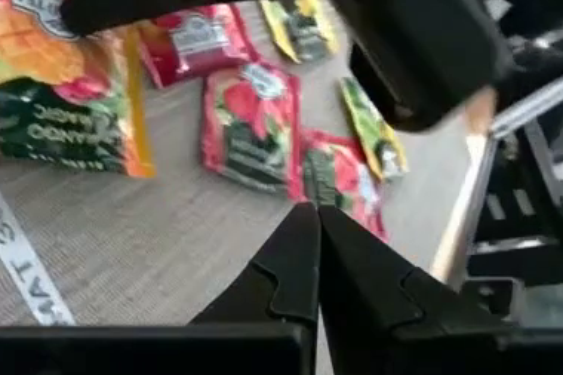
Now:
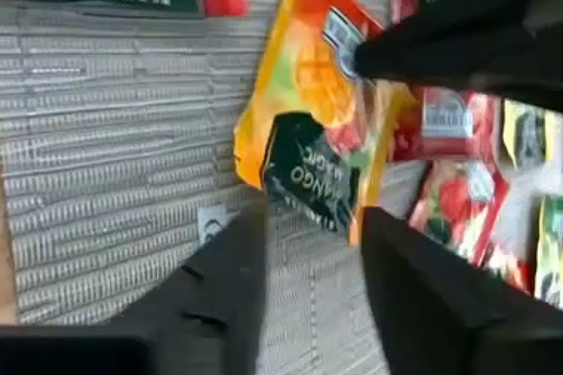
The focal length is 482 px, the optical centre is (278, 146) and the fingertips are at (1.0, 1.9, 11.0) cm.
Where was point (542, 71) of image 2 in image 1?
out of view
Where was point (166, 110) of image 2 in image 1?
out of view
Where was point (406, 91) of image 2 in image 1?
[145, 23]
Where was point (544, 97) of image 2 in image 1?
out of view
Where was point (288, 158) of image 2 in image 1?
[20, 120]
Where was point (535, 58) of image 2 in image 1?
out of view
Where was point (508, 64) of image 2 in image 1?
out of view
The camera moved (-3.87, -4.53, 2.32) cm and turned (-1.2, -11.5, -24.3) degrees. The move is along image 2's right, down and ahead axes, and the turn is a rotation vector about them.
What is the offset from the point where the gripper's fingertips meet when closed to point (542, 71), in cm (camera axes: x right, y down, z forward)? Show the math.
Match in image 1: out of view, so can't triangulate
Estimated depth: about 13.5 cm
Right of the camera = (x - centre x) * depth / focal length = (542 - 278) * 13.5 / 482 = 7.4 cm
Down from the camera = (y - centre y) * depth / focal length = (71 - 146) * 13.5 / 482 = -2.1 cm
Offset = (right, down, depth) - fingertips = (7.4, -2.1, 13.5) - (1.0, 1.9, 11.0) = (6.4, -4.0, 2.5) cm
Between the fingers? no
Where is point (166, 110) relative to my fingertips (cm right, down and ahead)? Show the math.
Match in image 1: out of view, so can't triangulate
Estimated depth: about 12.3 cm
Right of the camera = (x - centre x) * depth / focal length = (166 - 278) * 12.3 / 482 = -2.9 cm
Down from the camera = (y - centre y) * depth / focal length = (110 - 146) * 12.3 / 482 = -0.9 cm
Offset = (right, down, depth) - fingertips = (-2.9, -0.9, 12.3) - (1.0, 1.9, 11.0) = (-3.9, -2.8, 1.3) cm
Between the fingers? no
